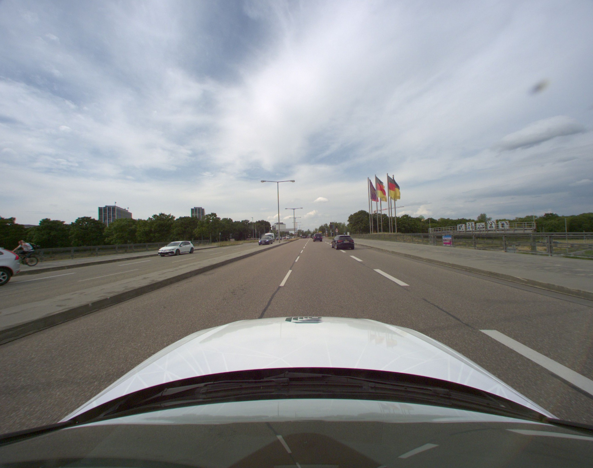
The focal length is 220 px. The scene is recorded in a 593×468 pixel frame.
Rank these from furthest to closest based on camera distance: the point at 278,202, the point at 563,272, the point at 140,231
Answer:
the point at 140,231, the point at 278,202, the point at 563,272

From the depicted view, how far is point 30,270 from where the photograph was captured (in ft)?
33.7

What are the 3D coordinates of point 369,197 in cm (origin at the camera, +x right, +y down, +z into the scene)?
(2268, -1164, 7323)

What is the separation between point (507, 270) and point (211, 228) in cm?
7239

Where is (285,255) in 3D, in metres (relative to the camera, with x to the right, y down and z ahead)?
(-1.11, 1.65, 16.27)

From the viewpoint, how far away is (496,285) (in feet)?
19.8

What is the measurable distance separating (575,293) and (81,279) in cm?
1603

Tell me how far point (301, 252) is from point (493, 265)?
12.3 m

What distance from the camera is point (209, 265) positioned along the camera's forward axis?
382 inches

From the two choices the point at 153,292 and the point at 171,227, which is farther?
the point at 171,227

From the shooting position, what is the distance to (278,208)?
120 ft

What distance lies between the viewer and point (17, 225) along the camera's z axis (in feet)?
245

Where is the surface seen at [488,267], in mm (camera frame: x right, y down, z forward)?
(6790, 1232, 8033)

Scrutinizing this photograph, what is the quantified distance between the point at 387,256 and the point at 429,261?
3.22 meters

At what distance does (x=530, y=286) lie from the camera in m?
5.91

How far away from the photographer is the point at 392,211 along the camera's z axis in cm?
7442

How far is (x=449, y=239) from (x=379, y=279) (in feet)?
43.7

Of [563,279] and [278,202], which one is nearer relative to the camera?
[563,279]

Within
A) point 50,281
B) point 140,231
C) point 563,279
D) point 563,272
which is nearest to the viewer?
point 563,279

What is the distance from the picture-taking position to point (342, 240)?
20.5 meters

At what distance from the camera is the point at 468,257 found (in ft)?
35.4

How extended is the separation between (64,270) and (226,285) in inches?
588

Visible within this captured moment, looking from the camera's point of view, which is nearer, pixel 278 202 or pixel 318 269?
pixel 318 269
